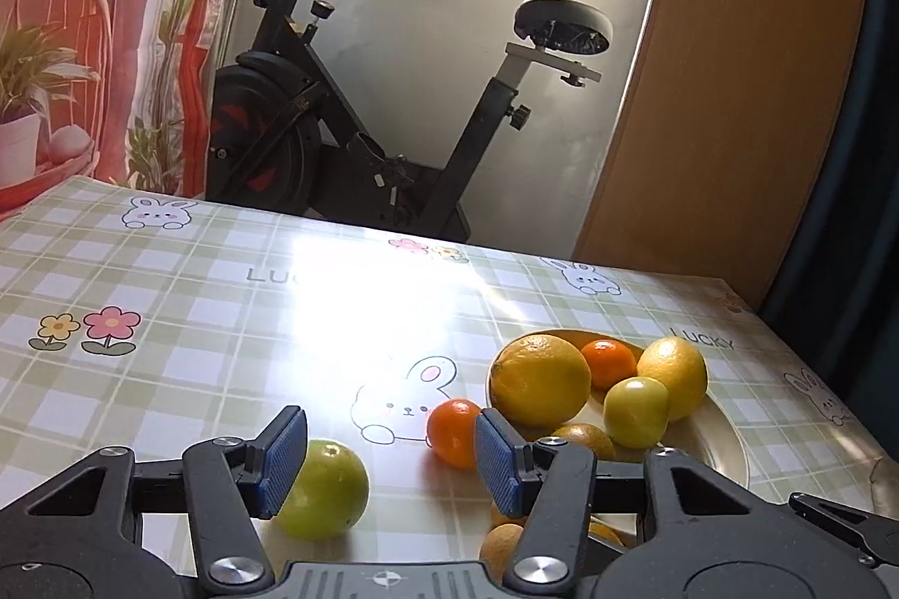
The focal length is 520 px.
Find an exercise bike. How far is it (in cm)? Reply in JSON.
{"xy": [269, 158], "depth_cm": 121.2}
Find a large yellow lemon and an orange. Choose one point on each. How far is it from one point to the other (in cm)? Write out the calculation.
Large yellow lemon: at (538, 376), depth ≈ 28.0 cm
Orange: at (450, 426), depth ≈ 26.3 cm
Gap across the image ≈ 5.7 cm
Depth gap = 28.0 - 26.3 = 1.7 cm
Straight-line distance = √(gap across the image² + depth gap²) = √(5.7² + 1.7²) = 5.9 cm
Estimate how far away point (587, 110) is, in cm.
124.7
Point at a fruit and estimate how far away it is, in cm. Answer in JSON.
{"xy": [327, 498], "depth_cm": 20.0}
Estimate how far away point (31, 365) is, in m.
0.26
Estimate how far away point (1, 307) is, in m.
0.29
